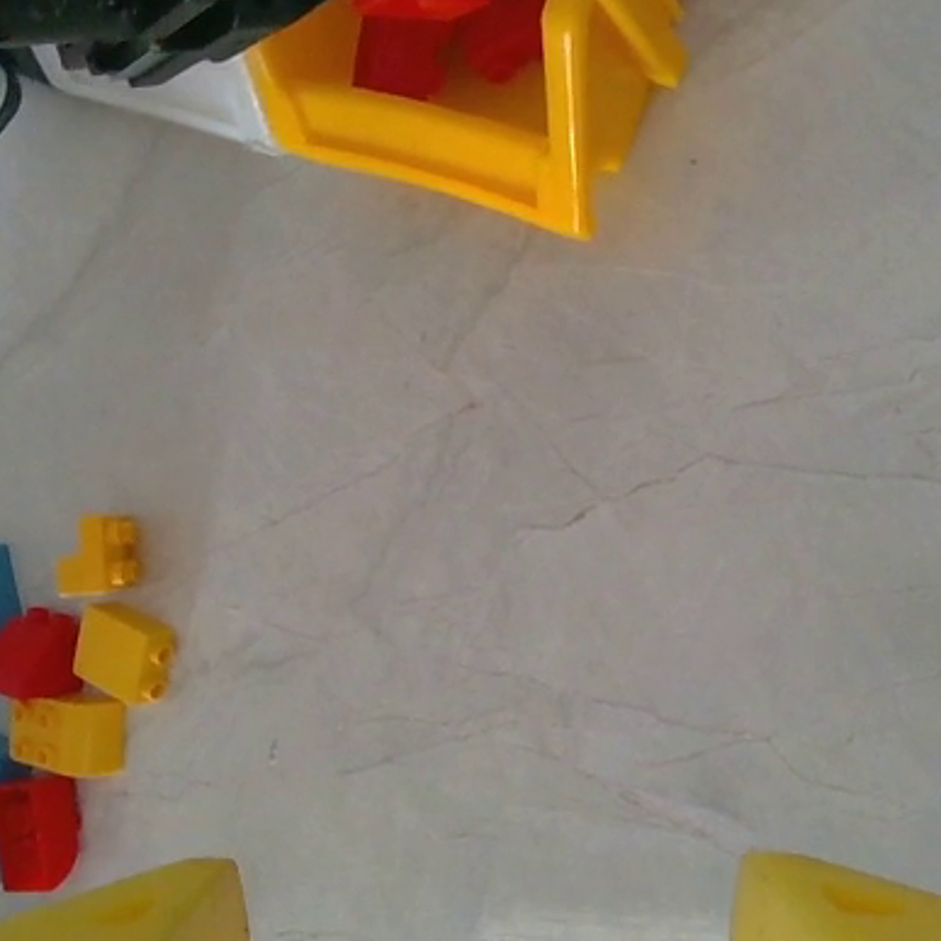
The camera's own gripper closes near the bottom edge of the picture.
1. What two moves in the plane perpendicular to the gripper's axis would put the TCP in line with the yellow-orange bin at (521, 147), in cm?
Move 1.2 cm right and 5.5 cm up.
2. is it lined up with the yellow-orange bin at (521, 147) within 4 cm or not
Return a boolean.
False
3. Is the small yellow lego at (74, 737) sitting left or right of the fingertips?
Looks like left.
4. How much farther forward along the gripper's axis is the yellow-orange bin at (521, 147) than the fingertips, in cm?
21.8 cm forward.
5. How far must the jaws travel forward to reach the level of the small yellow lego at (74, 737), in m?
Around 0.260 m forward.
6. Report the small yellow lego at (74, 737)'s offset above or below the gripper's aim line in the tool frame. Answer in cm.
You'd move 18.1 cm down.
